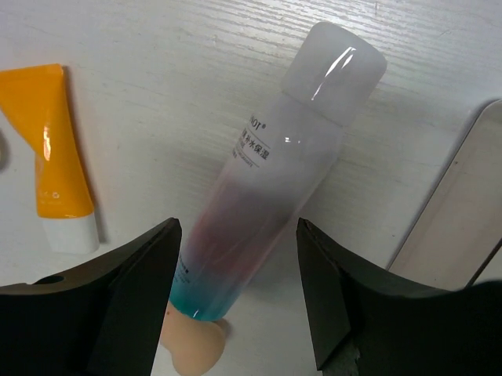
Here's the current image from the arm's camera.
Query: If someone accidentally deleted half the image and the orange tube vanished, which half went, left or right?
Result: left
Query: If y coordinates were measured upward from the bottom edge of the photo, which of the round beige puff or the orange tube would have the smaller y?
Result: the round beige puff
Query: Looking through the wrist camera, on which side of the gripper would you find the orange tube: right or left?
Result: left
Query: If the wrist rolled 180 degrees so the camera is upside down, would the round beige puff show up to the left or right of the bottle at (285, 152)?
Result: right
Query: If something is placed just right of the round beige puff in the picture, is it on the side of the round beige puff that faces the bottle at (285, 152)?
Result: yes
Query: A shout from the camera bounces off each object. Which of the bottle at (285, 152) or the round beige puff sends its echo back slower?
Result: the round beige puff
